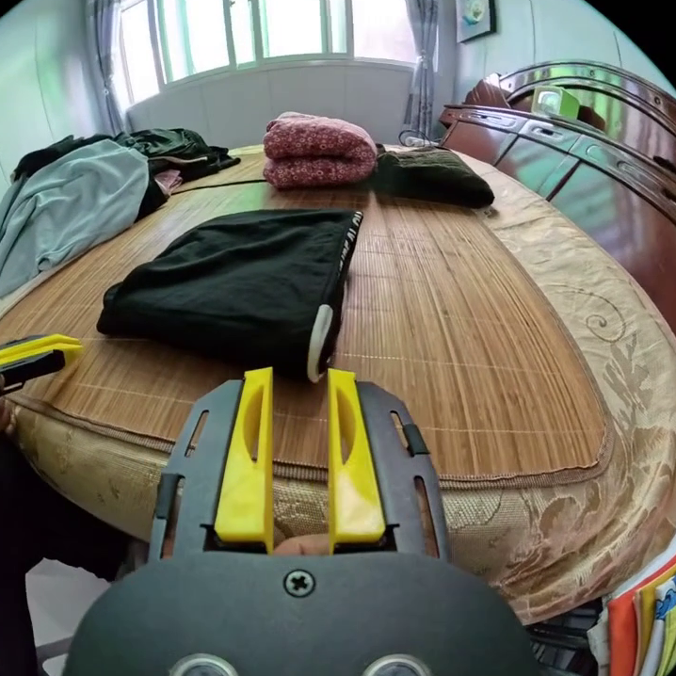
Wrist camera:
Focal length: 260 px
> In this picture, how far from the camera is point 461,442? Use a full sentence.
From the viewpoint of this photo, point 461,442 is 7.2 inches away.
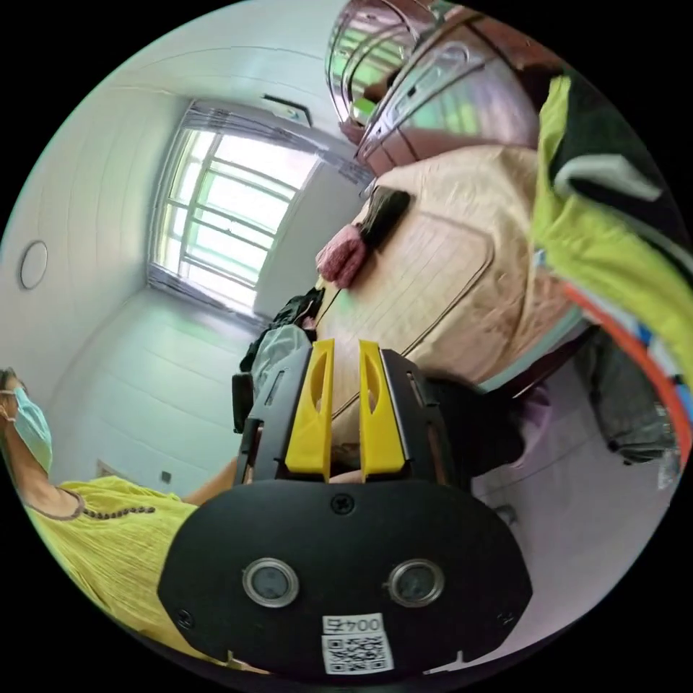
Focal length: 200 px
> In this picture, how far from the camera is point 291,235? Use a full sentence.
From the viewpoint of this photo, point 291,235 is 88.0 inches away.
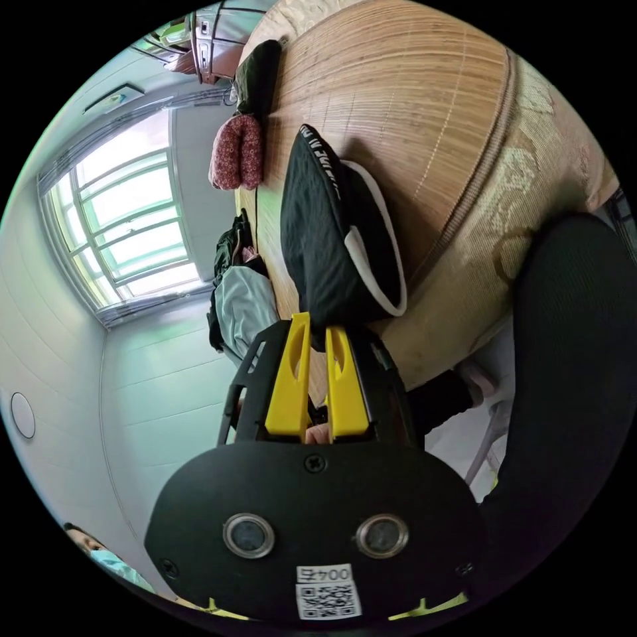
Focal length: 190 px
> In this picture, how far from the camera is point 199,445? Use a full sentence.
From the viewpoint of this photo, point 199,445 is 63.0 inches away.
